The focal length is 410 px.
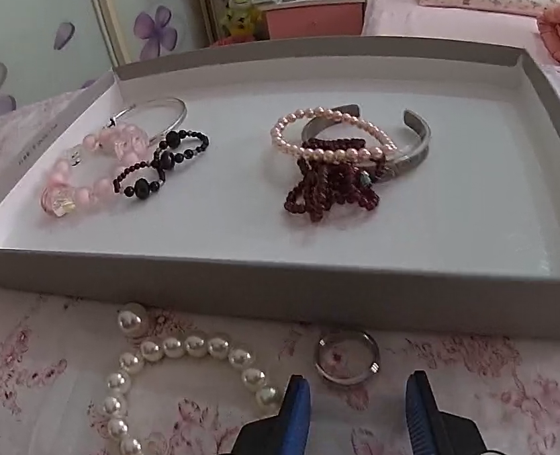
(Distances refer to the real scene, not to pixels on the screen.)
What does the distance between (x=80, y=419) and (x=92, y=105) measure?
10.00 inches

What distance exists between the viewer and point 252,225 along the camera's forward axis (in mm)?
187

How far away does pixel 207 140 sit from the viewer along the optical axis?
245mm

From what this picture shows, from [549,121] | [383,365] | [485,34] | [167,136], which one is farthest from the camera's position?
[485,34]

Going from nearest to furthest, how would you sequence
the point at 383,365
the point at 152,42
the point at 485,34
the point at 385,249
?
the point at 383,365 < the point at 385,249 < the point at 485,34 < the point at 152,42

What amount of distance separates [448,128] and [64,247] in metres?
0.224

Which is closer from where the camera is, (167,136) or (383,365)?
(383,365)

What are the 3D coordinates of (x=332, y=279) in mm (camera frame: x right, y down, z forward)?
(15, 15, 118)

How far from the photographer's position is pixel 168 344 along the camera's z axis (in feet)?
0.482

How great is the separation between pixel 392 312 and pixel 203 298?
66mm

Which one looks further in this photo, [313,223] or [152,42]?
[152,42]

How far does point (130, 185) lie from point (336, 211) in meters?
0.112

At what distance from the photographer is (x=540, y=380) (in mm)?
108

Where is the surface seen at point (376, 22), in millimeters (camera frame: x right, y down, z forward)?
(304, -733, 1311)

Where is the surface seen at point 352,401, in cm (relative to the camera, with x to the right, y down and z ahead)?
(2.2, 5.4, 12.0)

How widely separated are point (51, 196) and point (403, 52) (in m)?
0.245

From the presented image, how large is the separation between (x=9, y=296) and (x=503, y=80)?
0.330 metres

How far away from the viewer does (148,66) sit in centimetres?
31.8

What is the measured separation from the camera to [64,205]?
223 millimetres

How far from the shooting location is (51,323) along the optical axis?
171 millimetres

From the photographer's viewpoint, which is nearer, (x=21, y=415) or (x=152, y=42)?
(x=21, y=415)

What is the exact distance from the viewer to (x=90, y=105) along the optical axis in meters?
0.305

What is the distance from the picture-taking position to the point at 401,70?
0.859 ft
